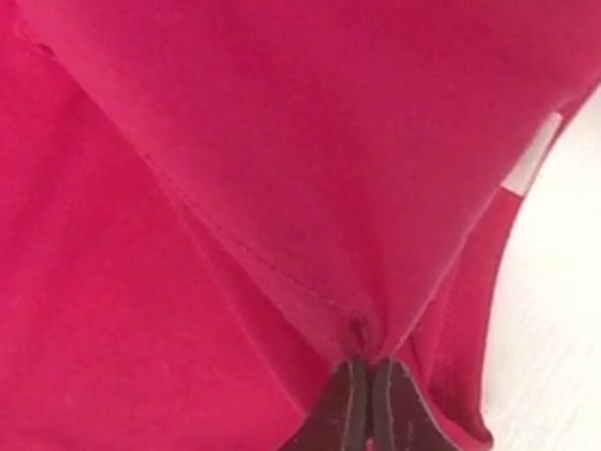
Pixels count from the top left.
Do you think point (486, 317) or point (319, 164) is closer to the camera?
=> That's point (319, 164).
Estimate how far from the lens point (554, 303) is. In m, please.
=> The camera is 0.28 m from point (554, 303).
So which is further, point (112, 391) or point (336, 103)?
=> Point (112, 391) lies farther out.
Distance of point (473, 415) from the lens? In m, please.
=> Looks like 0.28 m.
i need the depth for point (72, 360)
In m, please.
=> I'd estimate 0.28 m.
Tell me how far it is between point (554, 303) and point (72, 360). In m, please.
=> Close to 0.16 m.
